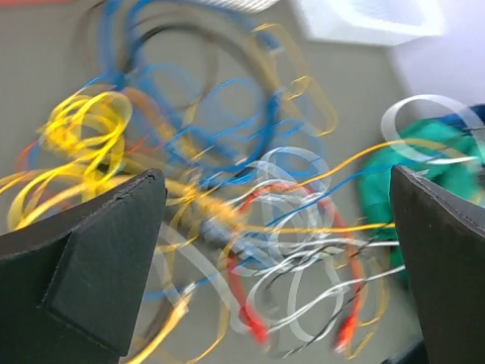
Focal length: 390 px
Question: Determine whether the red plug located at [260, 333] is positioned to the right of the gripper in the frame. Answer yes or no.
Answer: no

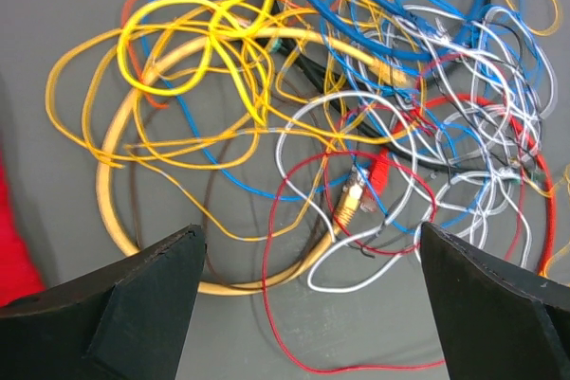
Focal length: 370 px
Question: Determine whether the red cloth located at [20, 279] is positioned to the right of the gripper in the frame. Answer yes or no.
Answer: no

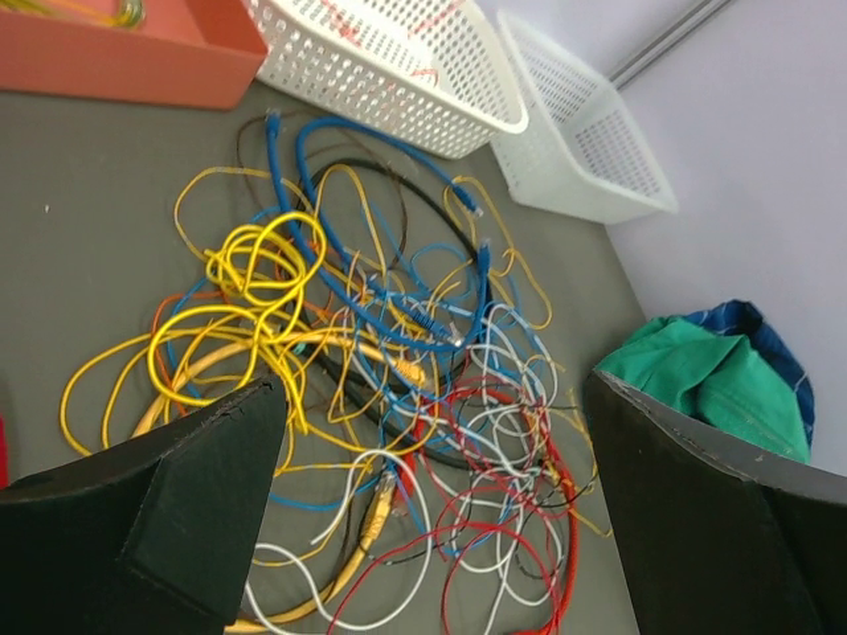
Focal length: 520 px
Question: Determine whether the small orange box located at [195, 53] is positioned to the right of the gripper in the frame. Answer yes or no.
Answer: no

